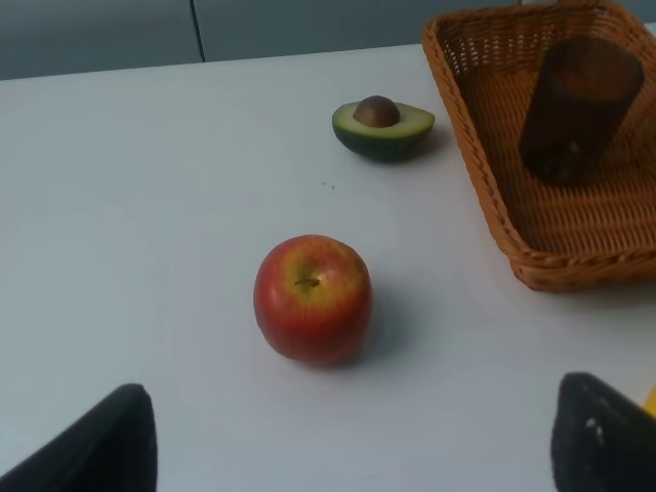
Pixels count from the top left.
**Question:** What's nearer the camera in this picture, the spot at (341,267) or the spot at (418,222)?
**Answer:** the spot at (341,267)

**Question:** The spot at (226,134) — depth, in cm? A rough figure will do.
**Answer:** 55 centimeters

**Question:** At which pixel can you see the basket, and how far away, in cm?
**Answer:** (491,195), 43 centimeters

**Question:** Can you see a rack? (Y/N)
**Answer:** N

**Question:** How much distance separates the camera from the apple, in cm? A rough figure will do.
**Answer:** 38 centimeters

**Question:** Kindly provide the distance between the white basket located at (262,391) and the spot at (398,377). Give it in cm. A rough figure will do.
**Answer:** I don't see a white basket.

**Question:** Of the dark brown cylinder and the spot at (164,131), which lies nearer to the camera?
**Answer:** the dark brown cylinder

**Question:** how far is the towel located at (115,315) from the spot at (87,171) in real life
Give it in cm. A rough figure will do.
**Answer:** I'd need a view that shows the towel, and this one doesn't.

